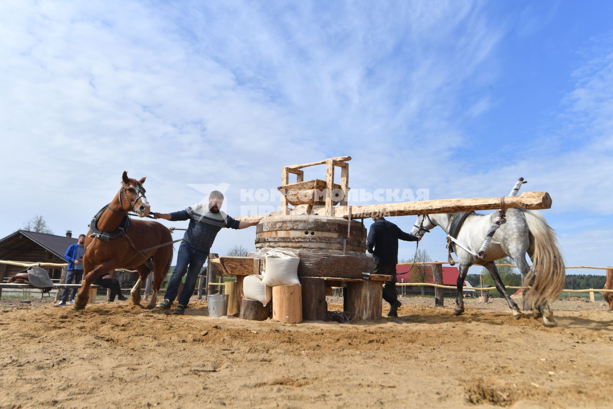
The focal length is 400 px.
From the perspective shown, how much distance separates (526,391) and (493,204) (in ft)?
10.2

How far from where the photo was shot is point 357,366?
2896 millimetres

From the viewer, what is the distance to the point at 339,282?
5.82m

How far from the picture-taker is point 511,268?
4591 centimetres

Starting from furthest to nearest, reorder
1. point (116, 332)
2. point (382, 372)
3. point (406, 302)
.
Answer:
1. point (406, 302)
2. point (116, 332)
3. point (382, 372)

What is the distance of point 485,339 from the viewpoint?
409cm

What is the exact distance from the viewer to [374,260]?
6383mm

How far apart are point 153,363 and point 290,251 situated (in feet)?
8.47

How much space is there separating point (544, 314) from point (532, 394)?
3.84 meters

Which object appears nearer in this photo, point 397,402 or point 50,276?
point 397,402

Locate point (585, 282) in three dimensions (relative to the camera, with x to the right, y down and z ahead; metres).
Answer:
(47.58, 13.26, 67.50)

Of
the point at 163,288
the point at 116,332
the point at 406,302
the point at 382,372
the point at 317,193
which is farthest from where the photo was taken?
the point at 163,288

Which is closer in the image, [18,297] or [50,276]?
[18,297]

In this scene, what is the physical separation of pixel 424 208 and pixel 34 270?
26.5 ft

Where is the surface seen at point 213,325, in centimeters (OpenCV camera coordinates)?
(-104, 135, 442)

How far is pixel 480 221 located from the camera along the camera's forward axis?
269 inches

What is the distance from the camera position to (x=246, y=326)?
14.6ft

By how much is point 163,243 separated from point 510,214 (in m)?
5.78

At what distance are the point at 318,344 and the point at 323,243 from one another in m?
2.06

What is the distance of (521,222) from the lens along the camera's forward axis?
6.02 m

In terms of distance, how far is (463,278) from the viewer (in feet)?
23.0

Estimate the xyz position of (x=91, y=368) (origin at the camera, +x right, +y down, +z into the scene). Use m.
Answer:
(-1.46, 1.11, 2.68)

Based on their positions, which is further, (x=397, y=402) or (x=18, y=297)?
(x=18, y=297)
